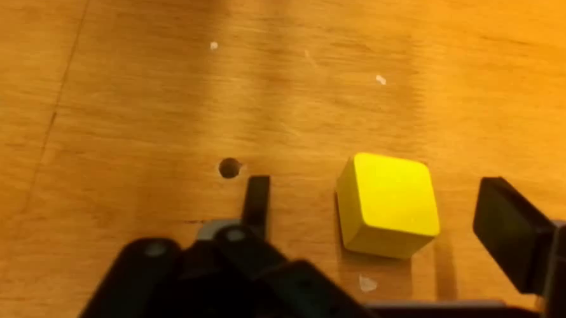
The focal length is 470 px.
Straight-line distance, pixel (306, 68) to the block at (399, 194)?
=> approx. 8.8 cm
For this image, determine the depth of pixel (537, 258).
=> approx. 12.7 cm
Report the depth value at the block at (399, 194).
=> approx. 19.5 cm
